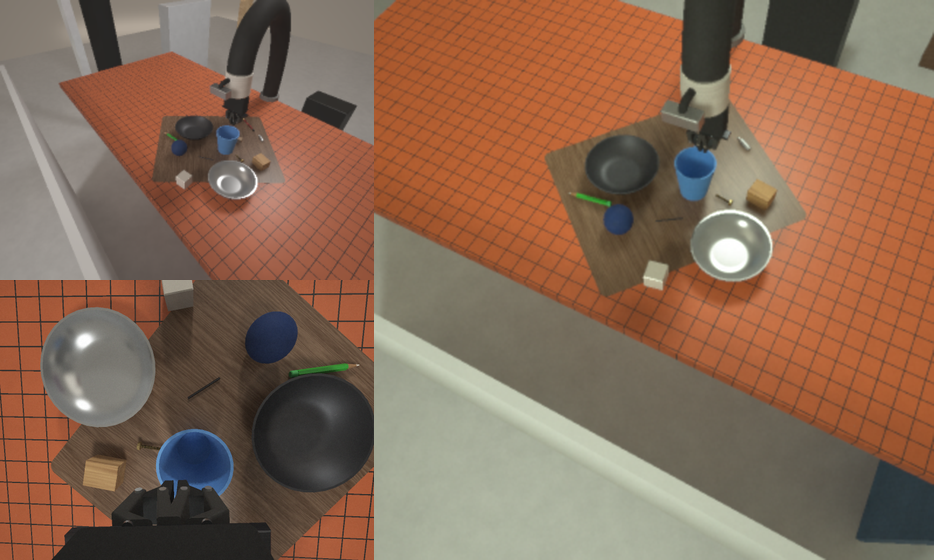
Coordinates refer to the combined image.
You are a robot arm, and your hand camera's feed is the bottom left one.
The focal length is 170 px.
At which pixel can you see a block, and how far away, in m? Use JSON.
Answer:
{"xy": [104, 472], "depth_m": 0.225}

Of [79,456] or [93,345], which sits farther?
[79,456]

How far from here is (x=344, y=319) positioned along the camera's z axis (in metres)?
0.225

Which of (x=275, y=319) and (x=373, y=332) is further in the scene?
(x=373, y=332)

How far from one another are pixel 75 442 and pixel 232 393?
0.246 meters

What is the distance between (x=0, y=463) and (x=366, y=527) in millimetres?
564

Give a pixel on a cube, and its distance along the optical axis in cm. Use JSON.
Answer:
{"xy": [178, 294], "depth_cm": 20.0}

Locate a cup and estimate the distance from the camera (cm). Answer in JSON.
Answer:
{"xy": [195, 460], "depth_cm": 24.5}

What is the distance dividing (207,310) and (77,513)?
0.361 m

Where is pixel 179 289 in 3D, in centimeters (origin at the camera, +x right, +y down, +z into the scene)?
(-0.9, -15.3, 19.6)

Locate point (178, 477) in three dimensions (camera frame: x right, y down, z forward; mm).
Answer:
(-11, 69, 200)

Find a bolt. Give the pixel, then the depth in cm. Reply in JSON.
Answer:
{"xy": [146, 446], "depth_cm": 24.2}

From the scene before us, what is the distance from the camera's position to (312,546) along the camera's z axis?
253mm

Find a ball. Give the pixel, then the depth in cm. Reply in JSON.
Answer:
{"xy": [271, 337], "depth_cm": 17.9}

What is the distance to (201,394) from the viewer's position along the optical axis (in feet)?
0.788

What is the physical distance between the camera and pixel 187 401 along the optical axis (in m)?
0.242

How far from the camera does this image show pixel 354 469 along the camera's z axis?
209 millimetres

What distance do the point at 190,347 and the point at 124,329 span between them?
3.55 inches

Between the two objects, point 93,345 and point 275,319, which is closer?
point 275,319

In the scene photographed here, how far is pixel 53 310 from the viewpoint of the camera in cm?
23.9

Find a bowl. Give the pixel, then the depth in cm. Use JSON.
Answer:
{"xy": [98, 367], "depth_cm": 23.9}

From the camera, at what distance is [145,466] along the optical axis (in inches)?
9.95

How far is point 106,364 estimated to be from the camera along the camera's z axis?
238mm
